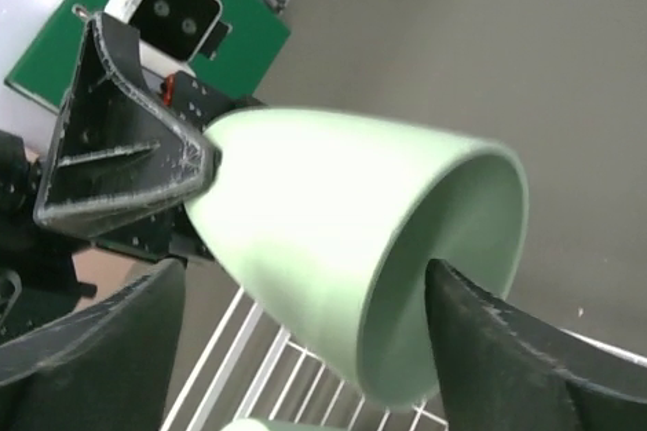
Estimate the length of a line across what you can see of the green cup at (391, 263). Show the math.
Physical size ≈ 10.3 cm
Edges: (195, 224), (508, 287)
Size in pixels = √((508 − 195)² + (287 − 224)²) = 319 px
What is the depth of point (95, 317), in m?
0.100
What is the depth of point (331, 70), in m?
0.780
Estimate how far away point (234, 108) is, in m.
0.300
